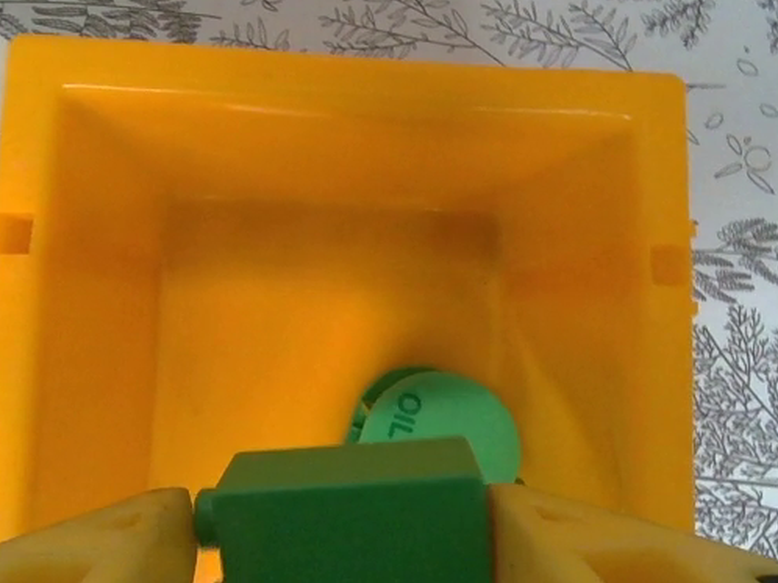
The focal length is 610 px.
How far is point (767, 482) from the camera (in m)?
0.180
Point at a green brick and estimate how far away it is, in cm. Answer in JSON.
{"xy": [342, 572], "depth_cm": 8.3}
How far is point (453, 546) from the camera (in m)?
0.082
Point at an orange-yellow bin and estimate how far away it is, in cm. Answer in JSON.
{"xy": [77, 346], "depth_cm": 12.0}
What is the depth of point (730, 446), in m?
0.181
